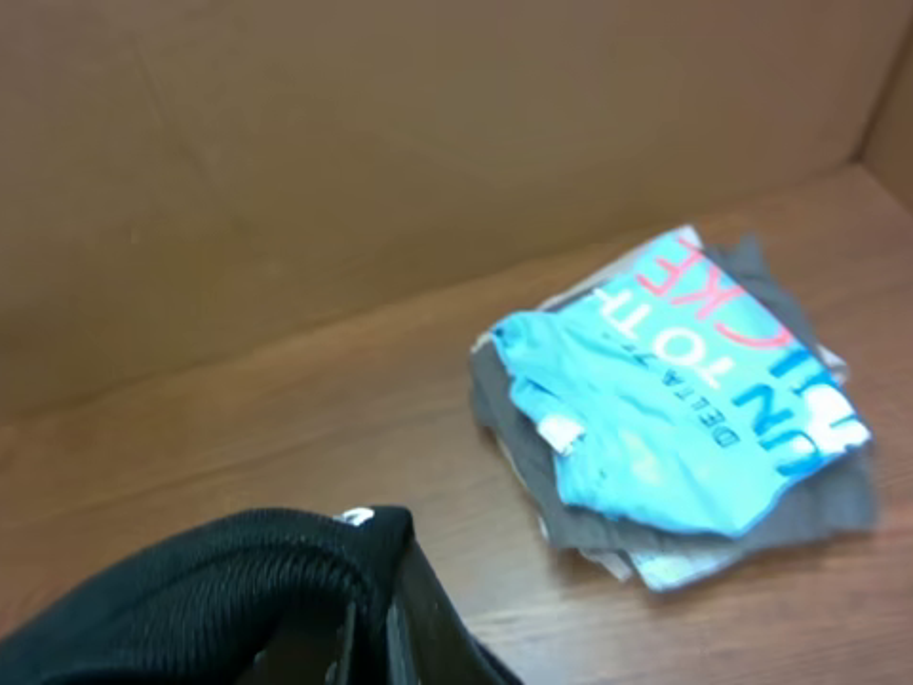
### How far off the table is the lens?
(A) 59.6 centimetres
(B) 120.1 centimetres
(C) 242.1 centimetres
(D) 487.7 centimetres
A

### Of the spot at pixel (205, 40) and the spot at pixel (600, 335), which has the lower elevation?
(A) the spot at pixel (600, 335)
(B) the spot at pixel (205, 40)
A

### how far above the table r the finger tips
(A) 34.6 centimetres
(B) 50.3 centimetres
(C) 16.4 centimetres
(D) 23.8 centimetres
B

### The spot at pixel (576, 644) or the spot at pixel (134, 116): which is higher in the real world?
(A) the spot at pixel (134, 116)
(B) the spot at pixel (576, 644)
A

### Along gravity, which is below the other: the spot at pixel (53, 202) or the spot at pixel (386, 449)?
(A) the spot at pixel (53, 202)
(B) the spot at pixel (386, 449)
B

